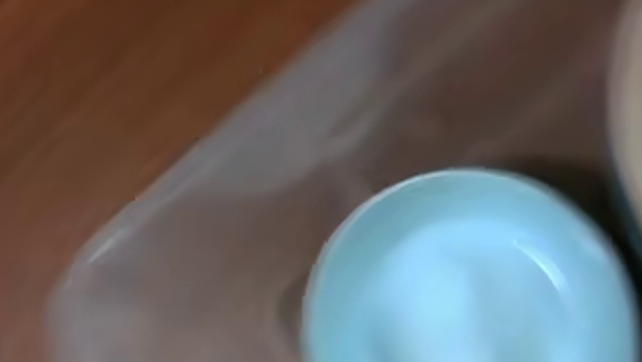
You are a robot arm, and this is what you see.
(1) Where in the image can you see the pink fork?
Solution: no pink fork in this image
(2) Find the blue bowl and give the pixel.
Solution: column 470, row 325
